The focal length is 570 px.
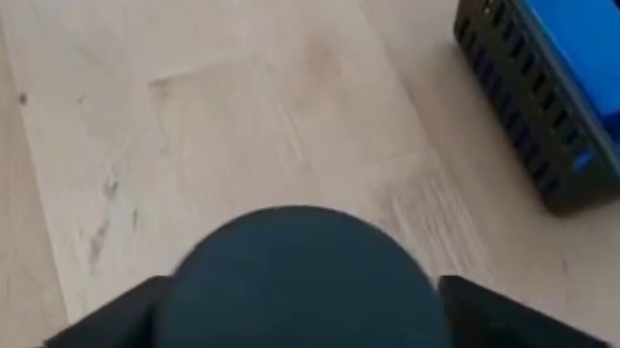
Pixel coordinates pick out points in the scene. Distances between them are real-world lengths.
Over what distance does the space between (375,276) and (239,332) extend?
2.2cm

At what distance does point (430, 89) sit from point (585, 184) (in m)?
0.068

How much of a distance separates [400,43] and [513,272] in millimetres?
98

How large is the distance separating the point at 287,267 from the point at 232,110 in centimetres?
13.4

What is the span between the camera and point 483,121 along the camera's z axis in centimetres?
22.8

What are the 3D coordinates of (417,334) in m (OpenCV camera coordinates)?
(0.015, 0.023, 0.083)

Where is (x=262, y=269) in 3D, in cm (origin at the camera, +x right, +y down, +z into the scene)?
(-0.7, 1.4, 8.4)

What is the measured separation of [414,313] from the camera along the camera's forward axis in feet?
0.277

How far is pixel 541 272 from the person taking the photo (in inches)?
8.10

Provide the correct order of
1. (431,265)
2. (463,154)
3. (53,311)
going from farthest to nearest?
1. (463,154)
2. (431,265)
3. (53,311)

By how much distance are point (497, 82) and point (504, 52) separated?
17 millimetres

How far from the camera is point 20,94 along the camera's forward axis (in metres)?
0.200

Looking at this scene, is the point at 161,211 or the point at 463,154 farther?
the point at 463,154

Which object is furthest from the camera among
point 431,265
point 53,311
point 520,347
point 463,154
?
point 463,154

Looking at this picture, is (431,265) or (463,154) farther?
(463,154)

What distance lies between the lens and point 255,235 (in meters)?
0.087

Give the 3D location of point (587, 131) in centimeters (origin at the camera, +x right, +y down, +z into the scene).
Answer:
(7.8, -1.2, 17.3)

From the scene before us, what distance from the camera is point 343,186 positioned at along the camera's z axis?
8.13 inches

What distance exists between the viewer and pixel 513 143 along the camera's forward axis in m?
0.224

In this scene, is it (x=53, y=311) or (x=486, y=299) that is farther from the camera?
(x=53, y=311)

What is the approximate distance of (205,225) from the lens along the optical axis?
19.1 centimetres

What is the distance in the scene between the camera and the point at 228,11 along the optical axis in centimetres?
23.0

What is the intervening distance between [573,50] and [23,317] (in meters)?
0.200
